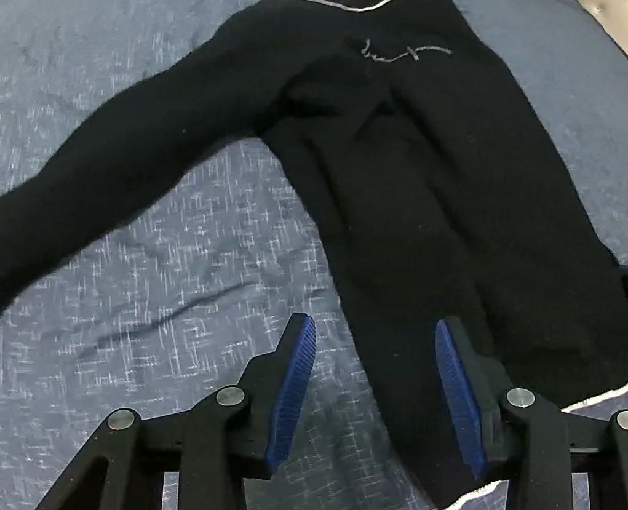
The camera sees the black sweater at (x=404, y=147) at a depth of 31.3 cm.
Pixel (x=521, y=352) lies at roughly 25.2 cm from the camera.
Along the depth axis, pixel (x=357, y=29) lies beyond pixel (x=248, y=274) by 12.4 cm.
